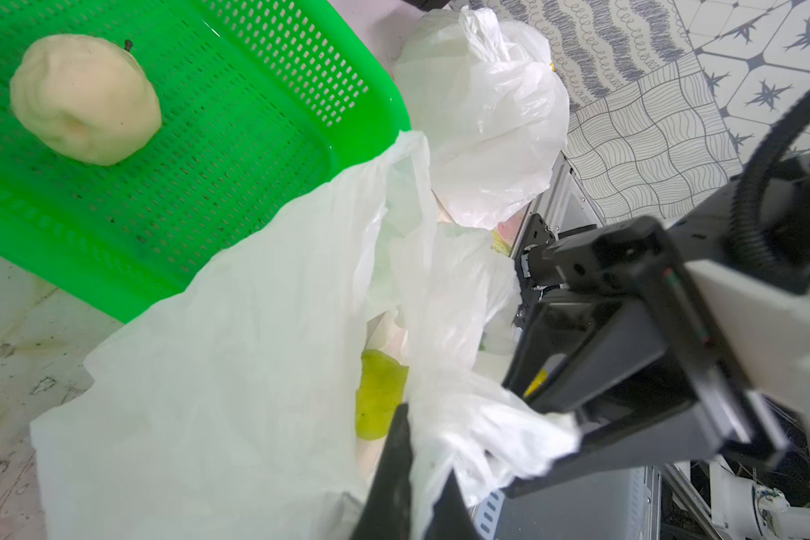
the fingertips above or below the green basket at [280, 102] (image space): Below
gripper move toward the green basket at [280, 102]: Left: 137 millimeters, up: 46 millimeters and forward: 301 millimeters
